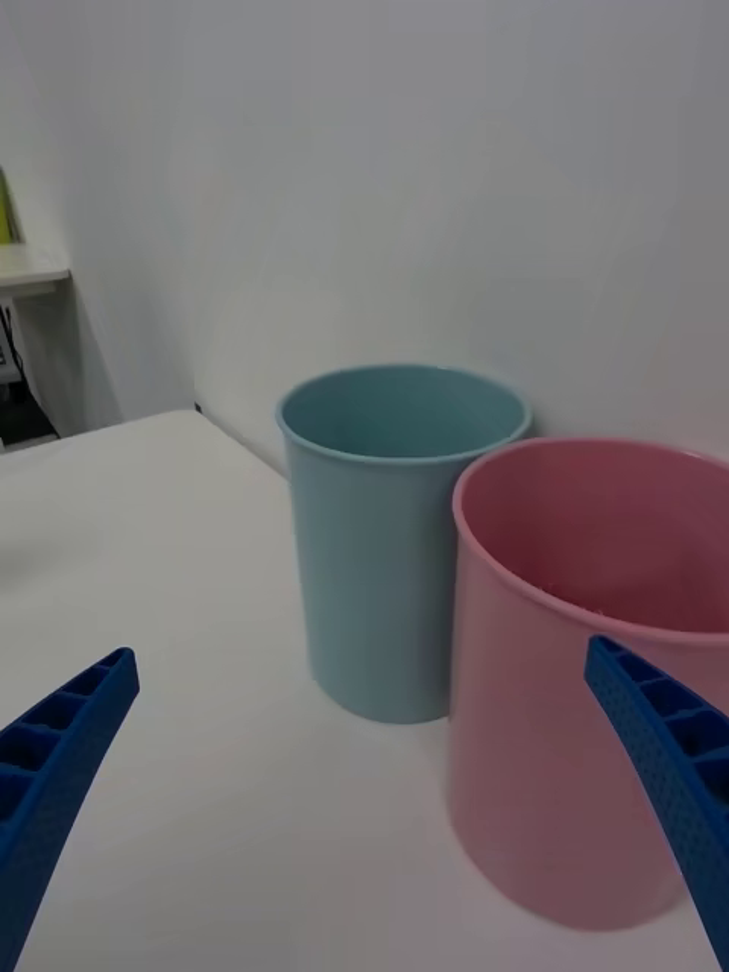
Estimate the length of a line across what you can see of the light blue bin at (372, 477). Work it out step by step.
True span ≈ 25.7 cm
Edges: (325, 691), (417, 367)
Apparent span = sqrt((417 - 325)^2 + (691 - 367)^2) = 337 px
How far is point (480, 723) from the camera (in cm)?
29.5
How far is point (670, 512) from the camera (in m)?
0.318
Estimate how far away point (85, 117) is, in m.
1.008
